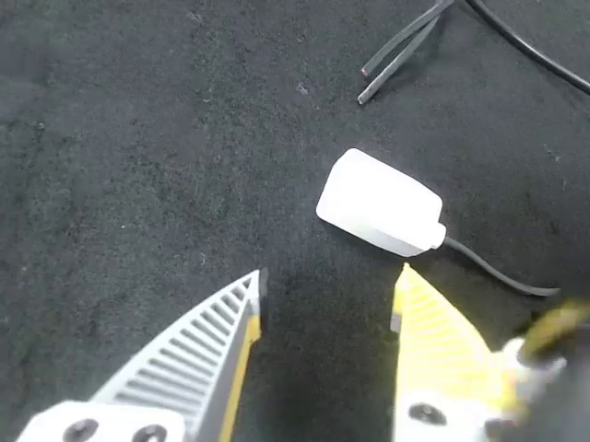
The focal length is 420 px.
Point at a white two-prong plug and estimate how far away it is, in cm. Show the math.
Location: (378, 202)
Edges: (327, 178), (442, 235)
Span in pixels = sqrt((442 - 327)^2 + (235 - 178)^2) = 128 px
Actual span ≈ 5.6 cm
Depth = focal length * actual span / span in pixels = 420 * 5.6 / 128 = 18.4 cm
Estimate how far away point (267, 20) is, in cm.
22.0
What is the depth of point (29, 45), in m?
0.184
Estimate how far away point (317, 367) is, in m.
0.166
